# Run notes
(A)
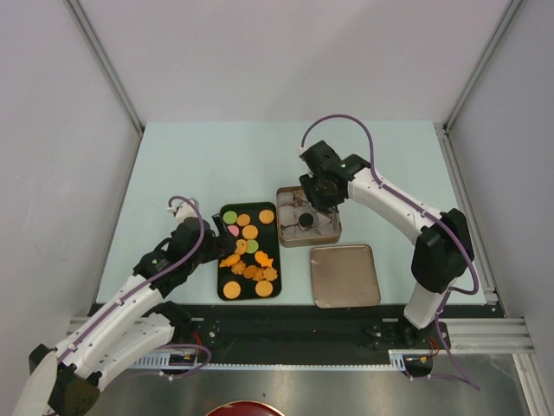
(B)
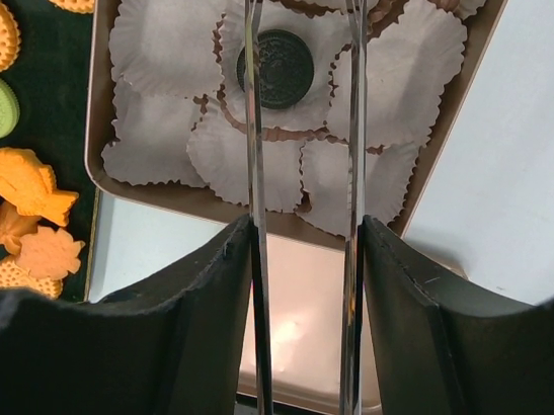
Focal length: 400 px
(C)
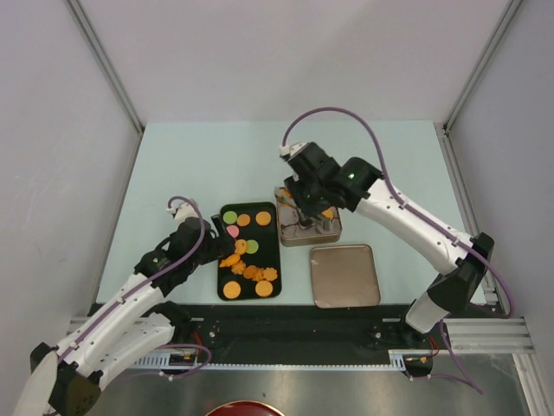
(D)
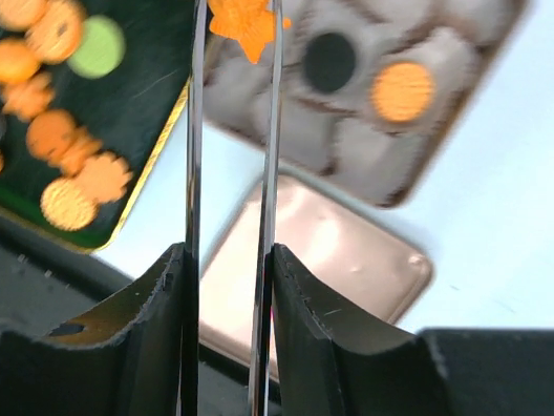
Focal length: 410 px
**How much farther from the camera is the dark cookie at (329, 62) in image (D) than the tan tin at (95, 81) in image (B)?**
123 mm

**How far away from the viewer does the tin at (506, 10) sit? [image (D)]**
295 mm

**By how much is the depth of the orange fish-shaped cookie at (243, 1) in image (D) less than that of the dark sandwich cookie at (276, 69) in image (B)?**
37 mm

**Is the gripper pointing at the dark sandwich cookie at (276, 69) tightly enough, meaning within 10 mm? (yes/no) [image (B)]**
No

